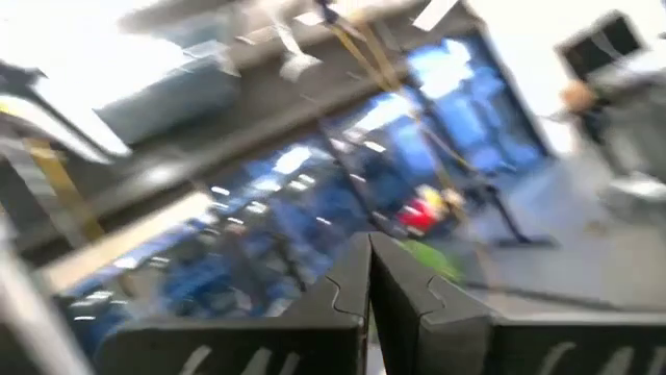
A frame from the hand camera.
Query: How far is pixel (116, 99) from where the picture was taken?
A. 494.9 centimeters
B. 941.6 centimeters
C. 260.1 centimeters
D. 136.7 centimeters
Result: C.
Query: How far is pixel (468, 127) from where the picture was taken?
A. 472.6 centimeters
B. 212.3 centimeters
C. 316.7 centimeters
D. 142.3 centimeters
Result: A.
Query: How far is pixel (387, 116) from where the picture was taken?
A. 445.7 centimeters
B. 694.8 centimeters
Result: A.
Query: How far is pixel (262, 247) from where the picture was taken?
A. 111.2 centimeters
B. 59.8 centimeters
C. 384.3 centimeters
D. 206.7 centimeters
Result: C.
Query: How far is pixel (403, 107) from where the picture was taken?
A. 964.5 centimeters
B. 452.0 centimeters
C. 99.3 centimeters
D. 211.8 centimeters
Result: B.
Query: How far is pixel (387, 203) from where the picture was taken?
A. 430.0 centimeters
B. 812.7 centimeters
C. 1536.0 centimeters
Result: A.
